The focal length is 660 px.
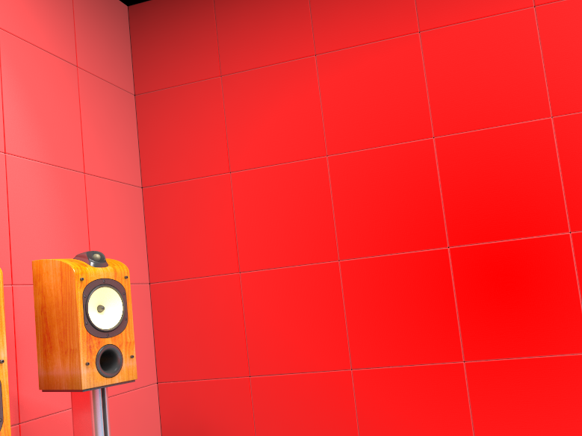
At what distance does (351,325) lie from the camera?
304cm

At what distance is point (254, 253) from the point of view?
3.21m

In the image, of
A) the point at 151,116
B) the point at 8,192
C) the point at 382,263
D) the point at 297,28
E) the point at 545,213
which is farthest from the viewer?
the point at 151,116

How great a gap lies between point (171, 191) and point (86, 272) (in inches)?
56.0

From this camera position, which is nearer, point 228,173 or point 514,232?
point 514,232

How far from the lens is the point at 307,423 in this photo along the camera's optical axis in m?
3.06

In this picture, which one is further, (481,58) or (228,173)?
(228,173)

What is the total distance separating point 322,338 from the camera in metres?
3.07

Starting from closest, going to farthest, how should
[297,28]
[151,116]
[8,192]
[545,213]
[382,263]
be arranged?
1. [8,192]
2. [545,213]
3. [382,263]
4. [297,28]
5. [151,116]

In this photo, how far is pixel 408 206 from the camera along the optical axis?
3006 mm

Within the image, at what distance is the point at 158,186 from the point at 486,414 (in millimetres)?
1906

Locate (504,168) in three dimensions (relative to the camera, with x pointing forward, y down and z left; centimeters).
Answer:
(289, -22, -93)

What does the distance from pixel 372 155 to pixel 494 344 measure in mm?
992

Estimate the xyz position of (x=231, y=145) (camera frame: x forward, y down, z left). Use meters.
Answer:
(3.30, -0.36, 0.30)

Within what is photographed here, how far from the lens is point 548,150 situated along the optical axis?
2.84 metres

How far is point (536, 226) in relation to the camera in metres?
2.83

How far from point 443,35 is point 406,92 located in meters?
0.30

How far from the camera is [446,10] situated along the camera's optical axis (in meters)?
3.03

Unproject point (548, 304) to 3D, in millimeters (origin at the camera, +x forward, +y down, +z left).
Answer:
(2791, 362, -1079)

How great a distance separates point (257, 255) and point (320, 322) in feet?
1.46

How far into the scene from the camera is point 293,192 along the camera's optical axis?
3.18 meters

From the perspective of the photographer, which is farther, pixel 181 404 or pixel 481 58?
pixel 181 404

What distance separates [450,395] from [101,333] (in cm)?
160
